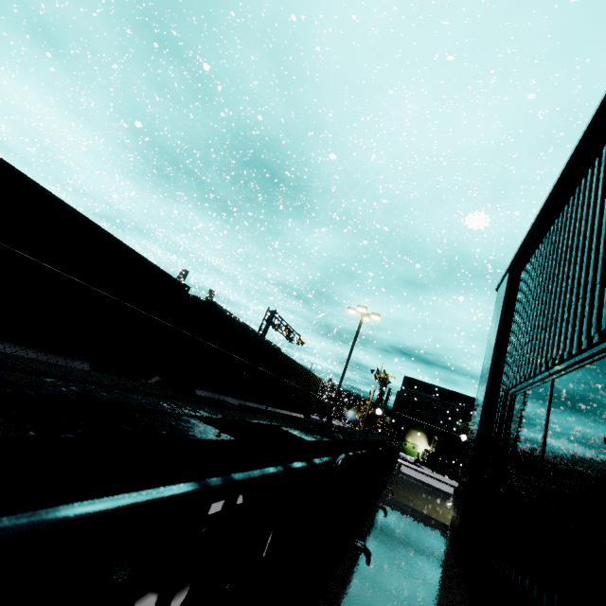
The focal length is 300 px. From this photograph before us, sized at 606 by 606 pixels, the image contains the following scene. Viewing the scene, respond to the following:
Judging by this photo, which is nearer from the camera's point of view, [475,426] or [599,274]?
[599,274]

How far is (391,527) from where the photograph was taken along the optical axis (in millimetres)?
4156

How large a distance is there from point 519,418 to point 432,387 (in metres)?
66.1

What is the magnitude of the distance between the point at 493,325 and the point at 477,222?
4938 mm

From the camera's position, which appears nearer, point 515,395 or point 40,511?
point 40,511

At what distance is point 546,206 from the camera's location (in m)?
4.50

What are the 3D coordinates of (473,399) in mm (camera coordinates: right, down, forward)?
(34249, 19259, 60719)

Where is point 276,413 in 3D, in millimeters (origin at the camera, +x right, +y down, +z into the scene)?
(-324, 1324, 3637)

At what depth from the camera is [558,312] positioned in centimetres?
361

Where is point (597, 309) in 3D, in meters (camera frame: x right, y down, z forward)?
(2.62, 0.05, 2.70)

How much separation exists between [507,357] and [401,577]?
4121mm

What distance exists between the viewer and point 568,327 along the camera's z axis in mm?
3213

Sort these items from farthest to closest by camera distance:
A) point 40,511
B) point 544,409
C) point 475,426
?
1. point 475,426
2. point 544,409
3. point 40,511

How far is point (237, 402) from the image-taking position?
431 inches

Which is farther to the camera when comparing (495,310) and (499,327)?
(495,310)

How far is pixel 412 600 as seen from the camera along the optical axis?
2473mm

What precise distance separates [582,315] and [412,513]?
4.51 metres

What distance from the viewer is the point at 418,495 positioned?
7.61m

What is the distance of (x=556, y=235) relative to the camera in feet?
14.6

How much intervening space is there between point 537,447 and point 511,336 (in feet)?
8.23

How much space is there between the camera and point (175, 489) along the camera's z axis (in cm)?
43

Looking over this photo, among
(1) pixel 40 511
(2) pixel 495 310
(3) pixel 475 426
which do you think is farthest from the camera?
(2) pixel 495 310

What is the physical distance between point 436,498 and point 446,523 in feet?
9.82
